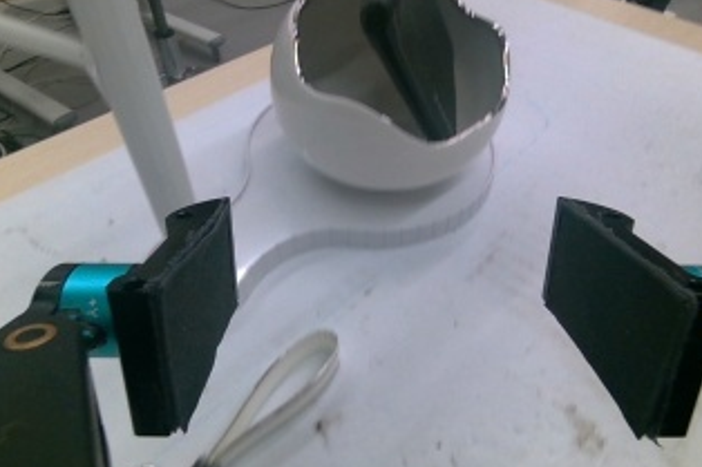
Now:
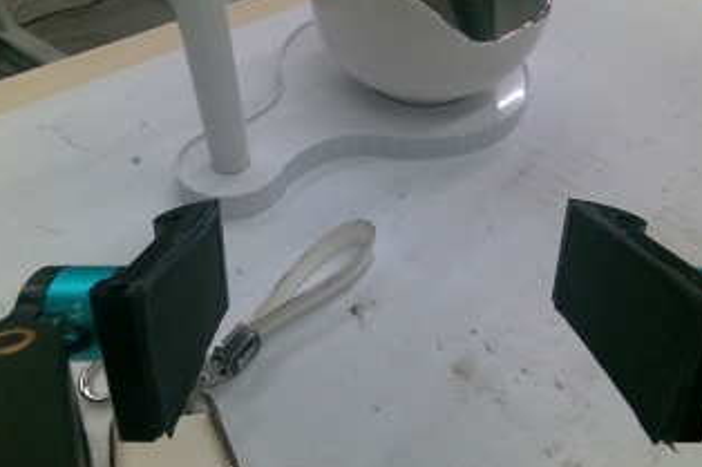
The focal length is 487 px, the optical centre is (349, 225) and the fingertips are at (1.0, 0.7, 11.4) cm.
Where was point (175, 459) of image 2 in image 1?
out of view
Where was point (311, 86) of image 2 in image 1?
[276, 174]
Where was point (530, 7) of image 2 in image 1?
[490, 95]
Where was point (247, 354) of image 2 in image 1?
out of view
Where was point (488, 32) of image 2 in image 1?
[448, 124]
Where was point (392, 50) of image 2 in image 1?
[349, 152]
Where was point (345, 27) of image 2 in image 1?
[303, 120]
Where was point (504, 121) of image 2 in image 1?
[469, 206]
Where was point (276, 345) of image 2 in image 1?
out of view
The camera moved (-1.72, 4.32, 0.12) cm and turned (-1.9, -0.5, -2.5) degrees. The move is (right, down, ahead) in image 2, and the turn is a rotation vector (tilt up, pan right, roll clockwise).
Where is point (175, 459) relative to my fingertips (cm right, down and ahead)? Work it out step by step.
Same point in image 1: out of view, so can't triangulate
Depth by eye ≈ 16.1 cm
Right of the camera = (x − centre x) × depth ÷ focal length = (175 − 349) × 16.1 ÷ 487 = -5.8 cm
Down from the camera = (y − centre y) × depth ÷ focal length = (459 − 225) × 16.1 ÷ 487 = 7.7 cm
From the fingertips = (right, down, depth) − fingertips = (-5.8, 7.7, 16.1) − (1.0, 0.7, 11.4) = (-6.8, 7.0, 4.7) cm
Between the fingers? no
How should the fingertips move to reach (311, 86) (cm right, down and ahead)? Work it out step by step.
Same point in image 1: (276, 174)
Lens distortion: small
Without the rotation = (276, 174) rotated by (1.9, 0.5, 2.5) degrees = (283, 155)
Disparity in y = 155 − 86 = 69 px
Pixels from centre = 155 − 225 = -70 px
Depth = (focal length × move down − pixels from centre × move ahead) ÷ disparity = (487 × 4.32 − (-70) × 0.12) ÷ 69 = (2103.84 − (-8.4)) ÷ 69 = 2112.24 ÷ 69 = 30.6 cm
Right of the camera = (x − centre x) × depth ÷ focal length = (311 − 349) × 30.6 ÷ 487 = -2.4 cm
Down from the camera = (y − centre y) × depth ÷ focal length = (86 − 225) × 30.6 ÷ 487 = -8.7 cm
From the fingertips = (right, down, depth) − fingertips = (-2.4, -8.7, 30.6) − (1.0, 0.7, 11.4) = (-3.4, -9.4, 19.2) cm
Between the fingers? no
